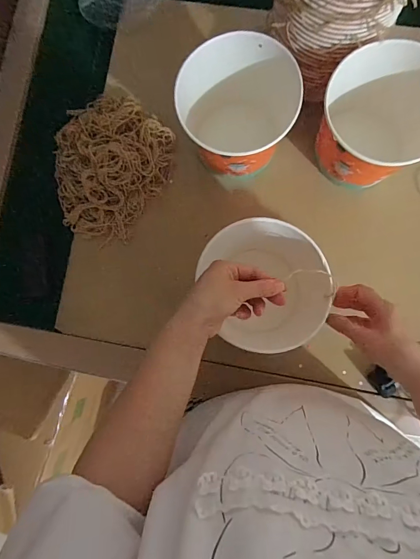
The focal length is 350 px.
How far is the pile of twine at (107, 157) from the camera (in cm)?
55.2
